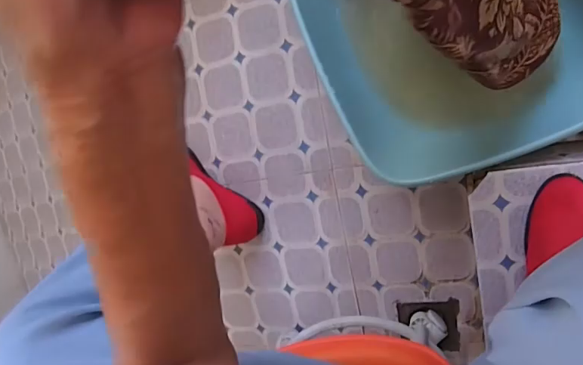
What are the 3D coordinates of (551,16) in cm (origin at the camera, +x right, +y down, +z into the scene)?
(25.3, -17.9, 40.0)

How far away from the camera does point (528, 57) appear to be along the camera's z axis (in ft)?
1.360

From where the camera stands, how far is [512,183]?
1.544ft

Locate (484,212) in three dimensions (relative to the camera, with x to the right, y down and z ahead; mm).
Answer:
(218, 32, 494)

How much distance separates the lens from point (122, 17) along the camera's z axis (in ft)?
0.458

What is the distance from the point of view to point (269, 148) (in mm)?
700

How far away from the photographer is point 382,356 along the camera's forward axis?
0.502m

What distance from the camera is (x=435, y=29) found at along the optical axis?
0.728 ft

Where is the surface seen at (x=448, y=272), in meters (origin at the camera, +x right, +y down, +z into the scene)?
(0.228, 0.131, 0.643)

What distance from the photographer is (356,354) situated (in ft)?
1.668

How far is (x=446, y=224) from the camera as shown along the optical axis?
62.8 cm

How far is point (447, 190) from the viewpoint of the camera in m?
0.619
